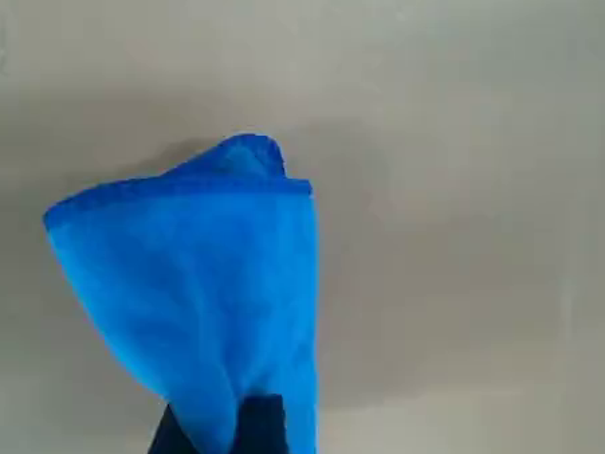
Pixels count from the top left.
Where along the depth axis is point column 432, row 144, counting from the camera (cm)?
25.2 centimetres
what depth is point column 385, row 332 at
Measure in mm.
283 millimetres
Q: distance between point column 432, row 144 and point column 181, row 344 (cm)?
17.2 centimetres
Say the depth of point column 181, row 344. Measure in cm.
12.1 centimetres
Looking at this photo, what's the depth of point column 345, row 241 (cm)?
26.2 centimetres
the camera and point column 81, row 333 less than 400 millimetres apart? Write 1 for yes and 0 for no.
1
